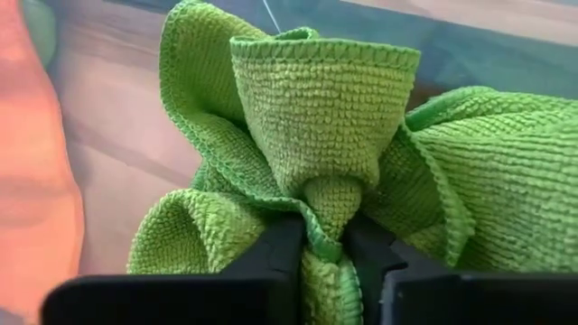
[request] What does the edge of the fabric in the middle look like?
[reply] It is finished with a line of looped green stitching.
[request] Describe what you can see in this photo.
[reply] A dark gripper at the bottom is pinching a bunched green cloth, which fans out in folds around the grip. Behind it is a pale, wood-like surface, with something orange along the left edge and a bluish strip across the top.
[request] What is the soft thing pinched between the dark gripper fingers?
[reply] A green cloth
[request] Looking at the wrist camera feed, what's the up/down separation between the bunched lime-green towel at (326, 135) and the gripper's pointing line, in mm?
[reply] Up 35 mm
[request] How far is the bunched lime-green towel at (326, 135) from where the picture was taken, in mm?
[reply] 81 mm
